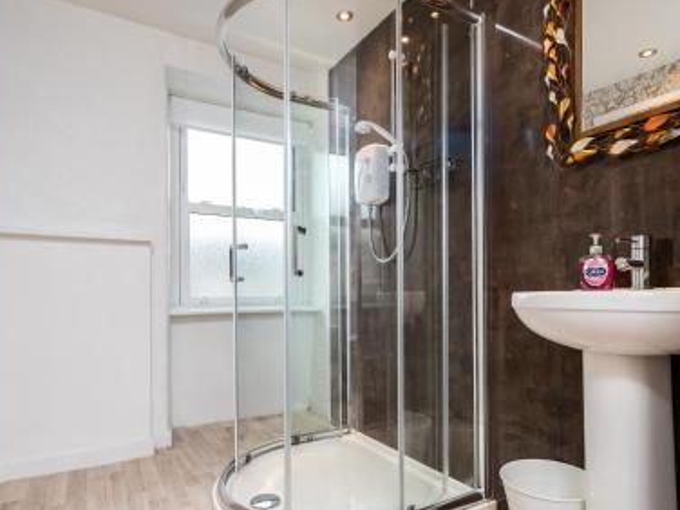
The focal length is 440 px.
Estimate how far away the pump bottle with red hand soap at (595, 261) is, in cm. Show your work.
Endpoints: (597, 232), (597, 289)
Physical span ~ 16.8 cm
Span in the image = 289 - 232 = 57 px
Depth = focal length * physical span / span in the image = 440 * 16.8 / 57 = 129.7 cm
